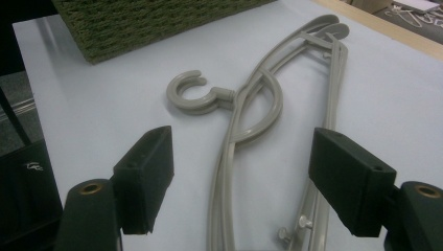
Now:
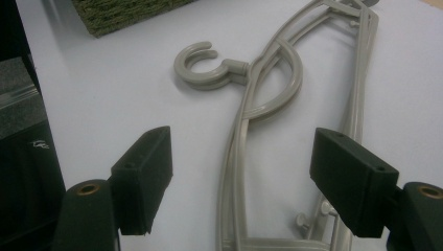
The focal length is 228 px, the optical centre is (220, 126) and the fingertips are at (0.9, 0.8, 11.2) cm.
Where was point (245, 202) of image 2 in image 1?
[232, 218]
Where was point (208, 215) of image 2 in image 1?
[199, 232]
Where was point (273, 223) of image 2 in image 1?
[258, 237]
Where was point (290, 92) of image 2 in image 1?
[273, 116]
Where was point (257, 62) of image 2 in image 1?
[242, 89]
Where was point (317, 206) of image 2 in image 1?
[296, 220]
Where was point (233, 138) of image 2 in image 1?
[221, 158]
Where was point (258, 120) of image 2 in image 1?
[244, 143]
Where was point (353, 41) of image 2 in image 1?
[327, 69]
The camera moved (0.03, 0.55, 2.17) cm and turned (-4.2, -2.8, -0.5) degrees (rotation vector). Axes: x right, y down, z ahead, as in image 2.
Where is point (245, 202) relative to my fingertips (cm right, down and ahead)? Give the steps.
Match in image 1: (232, 218)
Lens distortion: small
Corrected for the turn = (232, 218) rotated by (4.2, 2.8, 0.5) degrees = (242, 200)
Disparity in x = 242 - 245 = -3 px, too small to triangulate
Depth ≈ 17.3 cm
Right of the camera = (x - centre x) · depth / focal length = (245 - 220) · 17.3 / 228 = 1.9 cm
Down from the camera = (y - centre y) · depth / focal length = (202 - 126) · 17.3 / 228 = 5.8 cm
Offset = (right, down, depth) - fingertips = (1.9, 5.8, 17.3) - (0.9, 0.8, 11.2) = (1.0, 5.0, 6.1) cm
Between the fingers? no
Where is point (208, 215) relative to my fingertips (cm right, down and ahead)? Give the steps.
Match in image 1: (199, 232)
Lens distortion: small
Corrected for the turn = (199, 232) rotated by (4.2, 2.8, 0.5) degrees = (210, 212)
Disparity in y = 212 - 215 = -3 px, too small to triangulate
Depth ≈ 17.2 cm
Right of the camera = (x - centre x) · depth / focal length = (208 - 220) · 17.2 / 228 = -0.9 cm
Down from the camera = (y - centre y) · depth / focal length = (215 - 126) · 17.2 / 228 = 6.7 cm
Offset = (right, down, depth) - fingertips = (-0.9, 6.7, 17.2) - (0.9, 0.8, 11.2) = (-1.8, 5.9, 6.0) cm
Between the fingers? no
